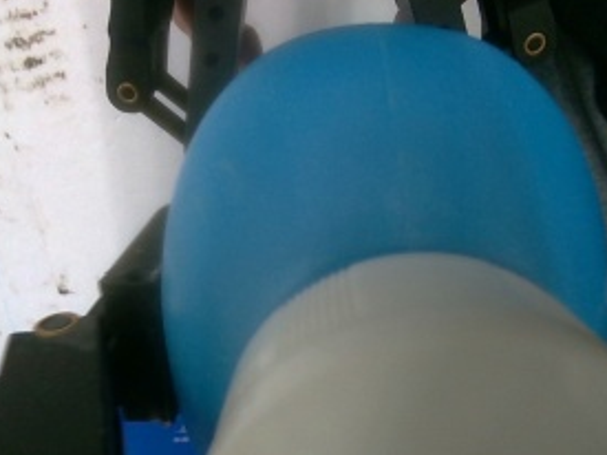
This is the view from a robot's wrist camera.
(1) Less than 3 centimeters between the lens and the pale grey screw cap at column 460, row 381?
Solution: No
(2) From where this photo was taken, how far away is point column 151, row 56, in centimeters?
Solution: 10.9
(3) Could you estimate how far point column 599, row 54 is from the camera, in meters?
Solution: 0.314
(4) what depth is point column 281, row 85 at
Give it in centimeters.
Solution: 8.6
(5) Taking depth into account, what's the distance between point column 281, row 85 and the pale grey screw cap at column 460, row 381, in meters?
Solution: 0.057
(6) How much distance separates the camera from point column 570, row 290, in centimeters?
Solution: 7.9
